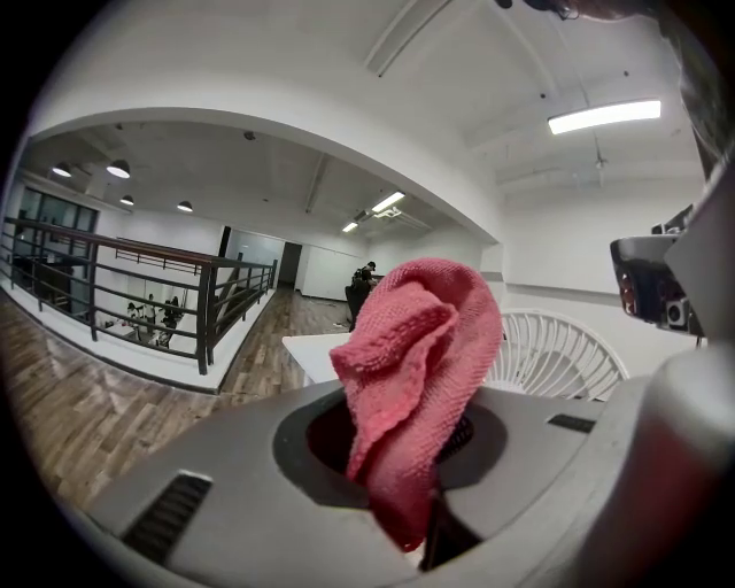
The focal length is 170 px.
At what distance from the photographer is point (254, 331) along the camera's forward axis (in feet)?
7.024

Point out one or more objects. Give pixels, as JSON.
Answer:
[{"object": "cloth", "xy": [419, 369]}]

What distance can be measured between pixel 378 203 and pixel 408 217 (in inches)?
30.68

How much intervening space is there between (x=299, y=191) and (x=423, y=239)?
3921 millimetres

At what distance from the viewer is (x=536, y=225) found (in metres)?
2.088

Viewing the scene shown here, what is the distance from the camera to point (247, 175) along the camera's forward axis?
3.494 meters

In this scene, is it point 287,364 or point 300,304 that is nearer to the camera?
point 287,364

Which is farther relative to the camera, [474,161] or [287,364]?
[474,161]

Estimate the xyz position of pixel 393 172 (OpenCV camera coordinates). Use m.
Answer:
(0.100, -1.096, 1.491)

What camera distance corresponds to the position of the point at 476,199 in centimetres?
211.5

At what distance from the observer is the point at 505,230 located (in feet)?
8.373

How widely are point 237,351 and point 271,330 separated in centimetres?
100.6

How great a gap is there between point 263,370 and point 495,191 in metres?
3.997

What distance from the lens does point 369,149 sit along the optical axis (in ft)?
4.293

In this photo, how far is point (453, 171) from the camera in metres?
1.861

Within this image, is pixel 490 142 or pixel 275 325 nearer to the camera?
pixel 490 142

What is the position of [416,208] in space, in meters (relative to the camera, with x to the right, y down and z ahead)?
(0.850, -1.991, 4.153)

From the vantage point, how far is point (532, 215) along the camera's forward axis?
214.7 centimetres
